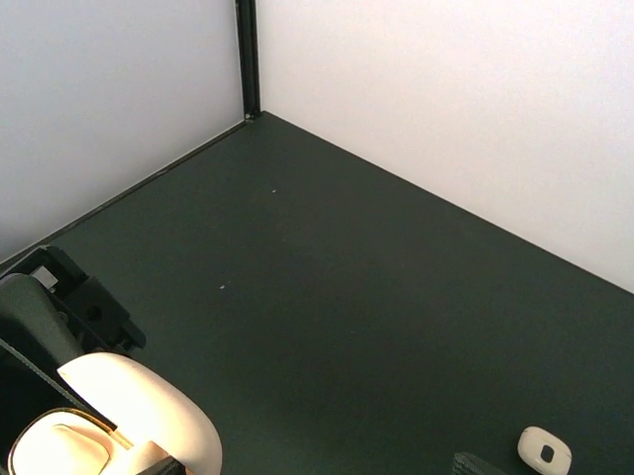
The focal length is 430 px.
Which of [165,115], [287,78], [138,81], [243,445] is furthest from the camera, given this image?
[287,78]

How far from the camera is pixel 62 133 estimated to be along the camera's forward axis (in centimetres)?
66.9

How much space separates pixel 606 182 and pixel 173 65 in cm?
73.0

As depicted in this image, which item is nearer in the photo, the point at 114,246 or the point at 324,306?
the point at 324,306

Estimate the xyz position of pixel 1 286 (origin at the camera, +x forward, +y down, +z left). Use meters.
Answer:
(0.147, 0.017, 0.111)

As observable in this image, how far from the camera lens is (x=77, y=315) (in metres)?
0.177

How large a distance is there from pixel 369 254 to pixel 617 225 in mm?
364

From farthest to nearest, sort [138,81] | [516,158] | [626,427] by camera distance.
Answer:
[138,81]
[516,158]
[626,427]

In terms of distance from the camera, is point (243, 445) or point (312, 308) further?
point (312, 308)

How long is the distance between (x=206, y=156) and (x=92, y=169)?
207 millimetres

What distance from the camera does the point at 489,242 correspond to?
2.381ft

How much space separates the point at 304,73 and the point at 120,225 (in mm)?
449

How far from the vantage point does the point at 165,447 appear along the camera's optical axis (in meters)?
0.109

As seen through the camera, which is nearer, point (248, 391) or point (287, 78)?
point (248, 391)

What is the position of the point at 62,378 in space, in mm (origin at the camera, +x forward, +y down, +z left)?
(121, 41, 73)

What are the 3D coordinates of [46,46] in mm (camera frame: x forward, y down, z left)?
(589, -269, 381)

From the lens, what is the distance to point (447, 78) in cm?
67.0

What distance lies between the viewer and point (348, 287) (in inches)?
25.46

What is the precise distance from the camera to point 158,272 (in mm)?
645

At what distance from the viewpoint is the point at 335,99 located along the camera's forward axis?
83.0cm

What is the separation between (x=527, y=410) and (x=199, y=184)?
0.625m

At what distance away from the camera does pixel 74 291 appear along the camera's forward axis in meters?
0.177

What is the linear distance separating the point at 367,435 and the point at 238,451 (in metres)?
0.150
